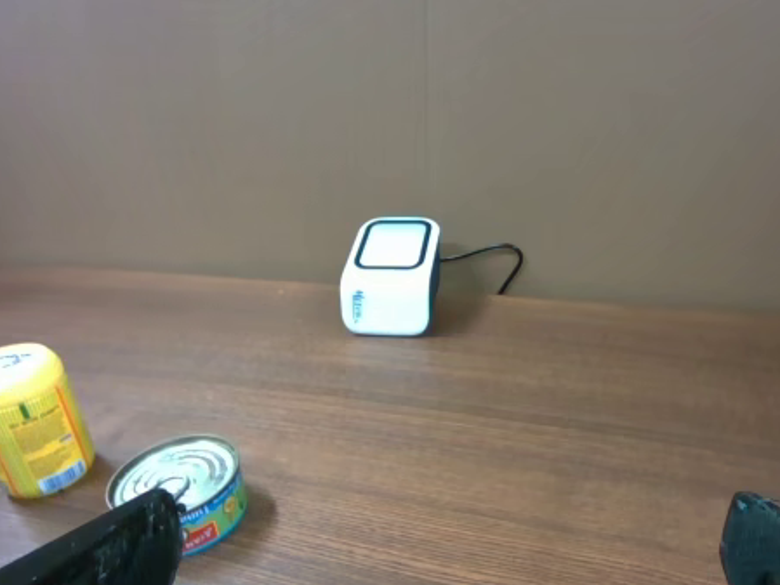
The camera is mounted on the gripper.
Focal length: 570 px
Question: If I flick the yellow can near (11, 384) sideways toward whichever left-or-right border of the image is farthest, does it go left or right? Return JSON.
Answer: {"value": "right"}

Question: To bring the yellow can near (11, 384) into the middle of the view after focusing on the tin can near (188, 467), should I tell the operator to pan left or right? Return JSON.
Answer: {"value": "left"}

Question: Facing the lens head-on, would the tin can near (188, 467) be off to your right or left? Return JSON.
Answer: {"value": "right"}

